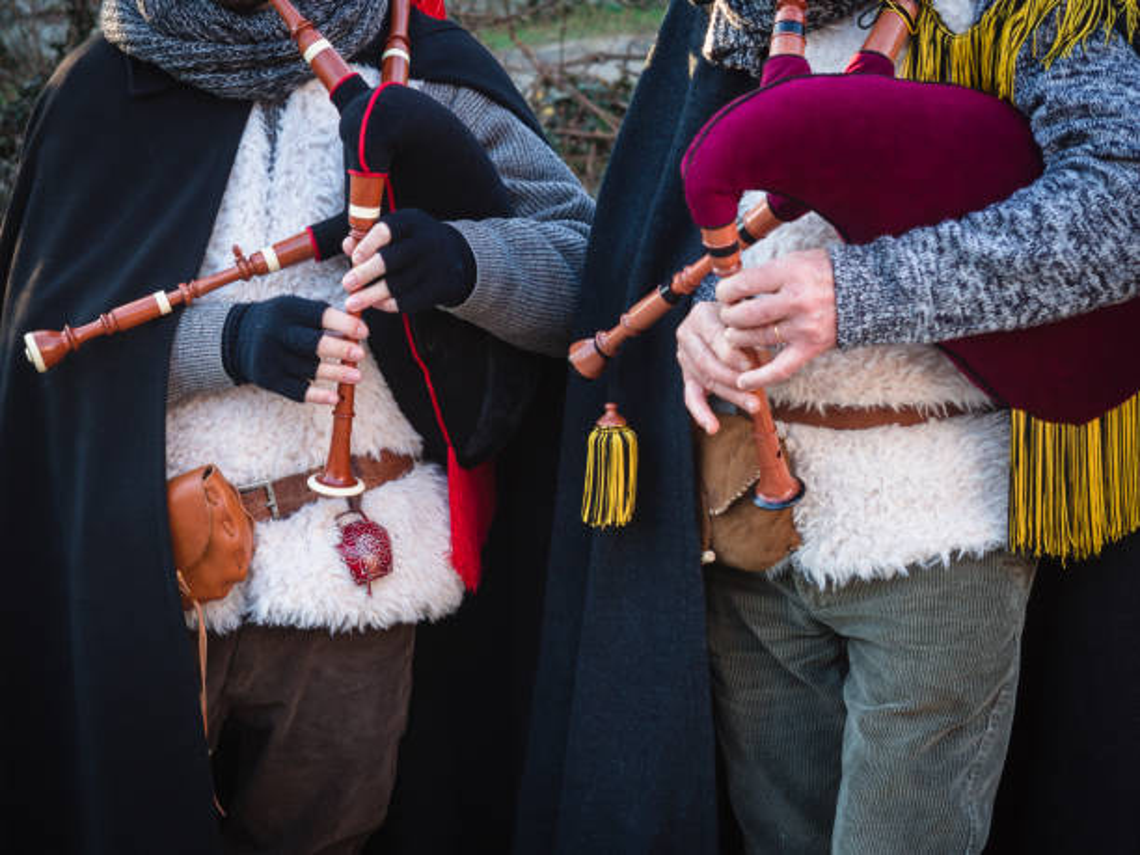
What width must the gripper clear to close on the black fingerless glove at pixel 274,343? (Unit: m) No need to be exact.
0.1 meters

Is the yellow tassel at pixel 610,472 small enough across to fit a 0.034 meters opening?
no

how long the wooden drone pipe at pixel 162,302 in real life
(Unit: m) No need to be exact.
0.3 meters

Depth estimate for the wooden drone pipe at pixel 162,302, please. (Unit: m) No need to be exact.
1.8 meters

